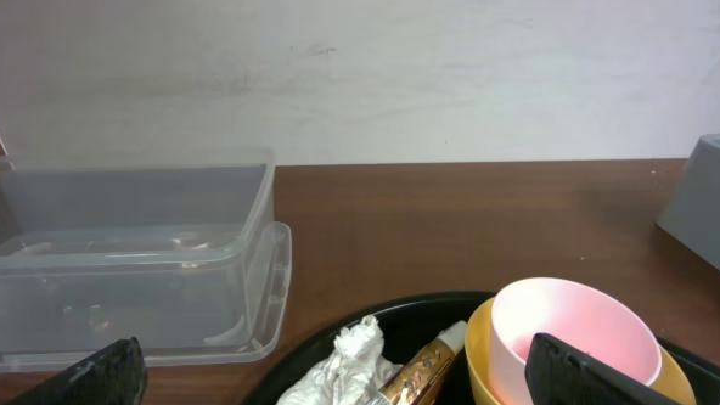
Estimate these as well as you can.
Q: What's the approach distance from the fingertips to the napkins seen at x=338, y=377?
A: approximately 117 mm
